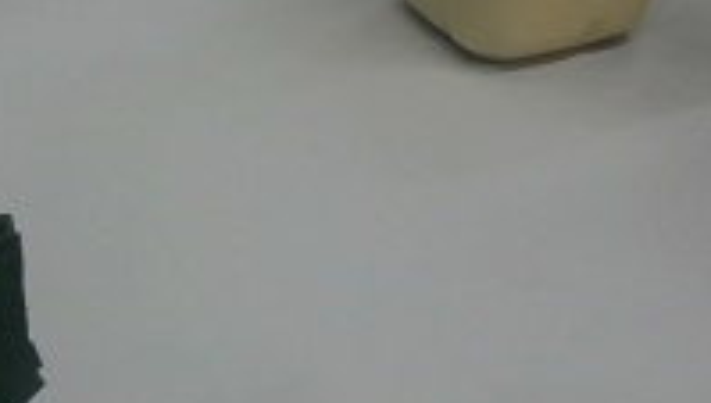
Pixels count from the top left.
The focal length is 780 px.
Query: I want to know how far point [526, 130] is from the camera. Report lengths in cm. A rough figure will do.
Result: The depth is 26cm.
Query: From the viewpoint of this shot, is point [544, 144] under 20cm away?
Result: No
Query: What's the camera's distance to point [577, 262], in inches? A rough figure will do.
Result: That's 8in.
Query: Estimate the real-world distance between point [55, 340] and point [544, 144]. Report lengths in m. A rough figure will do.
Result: Straight line: 0.16m.
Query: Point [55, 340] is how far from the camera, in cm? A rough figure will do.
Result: Somewhere near 19cm.
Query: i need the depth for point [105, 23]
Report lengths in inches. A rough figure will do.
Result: It's roughly 13in from the lens.
